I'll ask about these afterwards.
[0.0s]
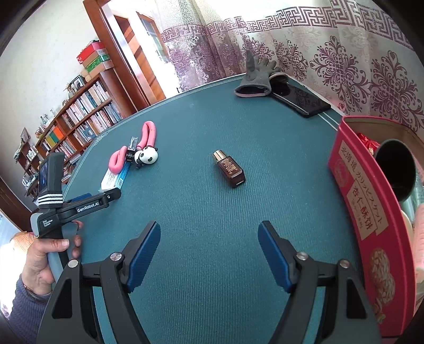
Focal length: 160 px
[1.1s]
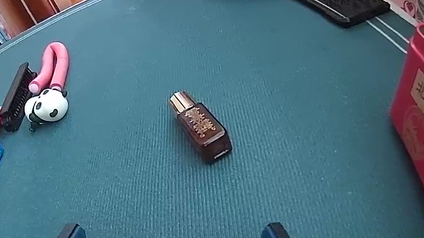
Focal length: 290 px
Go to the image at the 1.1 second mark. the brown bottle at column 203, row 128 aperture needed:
0.020 m
